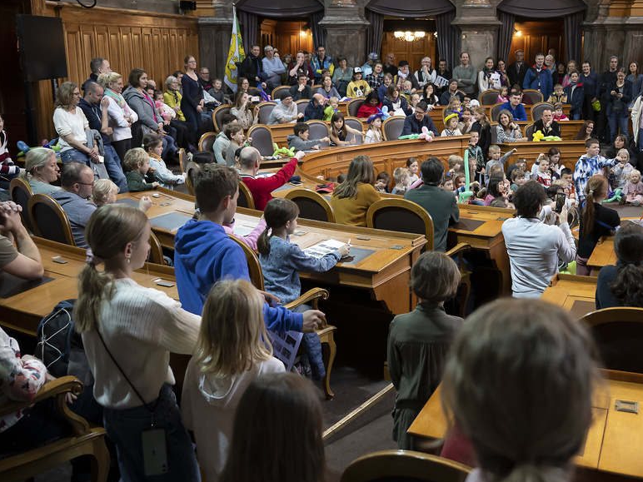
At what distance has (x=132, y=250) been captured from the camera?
7.71 ft

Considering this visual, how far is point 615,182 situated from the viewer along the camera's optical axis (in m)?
8.87

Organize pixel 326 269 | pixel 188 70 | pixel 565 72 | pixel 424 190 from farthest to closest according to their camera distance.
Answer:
pixel 565 72 → pixel 188 70 → pixel 424 190 → pixel 326 269

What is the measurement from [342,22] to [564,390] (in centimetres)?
1583

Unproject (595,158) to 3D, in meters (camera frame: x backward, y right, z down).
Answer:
(-8.60, 3.33, -1.01)

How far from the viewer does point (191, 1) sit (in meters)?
16.1

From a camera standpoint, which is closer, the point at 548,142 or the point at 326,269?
the point at 326,269

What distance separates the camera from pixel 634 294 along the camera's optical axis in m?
3.00

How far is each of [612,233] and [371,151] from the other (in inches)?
206

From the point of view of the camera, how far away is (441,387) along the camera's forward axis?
1.01 m

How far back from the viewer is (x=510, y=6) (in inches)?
629

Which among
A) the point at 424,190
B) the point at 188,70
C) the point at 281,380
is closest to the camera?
the point at 281,380

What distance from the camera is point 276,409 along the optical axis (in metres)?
1.46

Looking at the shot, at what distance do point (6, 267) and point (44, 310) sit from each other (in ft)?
1.21

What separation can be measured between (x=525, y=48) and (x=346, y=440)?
17389 mm

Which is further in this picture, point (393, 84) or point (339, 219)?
point (393, 84)

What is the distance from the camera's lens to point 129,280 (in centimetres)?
237

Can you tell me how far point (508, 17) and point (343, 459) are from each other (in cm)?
1457

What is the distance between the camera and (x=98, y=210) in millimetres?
2364

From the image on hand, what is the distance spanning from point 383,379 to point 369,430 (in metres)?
0.75

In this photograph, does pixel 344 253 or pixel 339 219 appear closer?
pixel 344 253

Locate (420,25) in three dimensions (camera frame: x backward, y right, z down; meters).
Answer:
(-19.39, 2.63, -5.73)

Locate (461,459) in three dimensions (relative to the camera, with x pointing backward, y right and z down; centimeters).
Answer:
(-196, 38, 60)
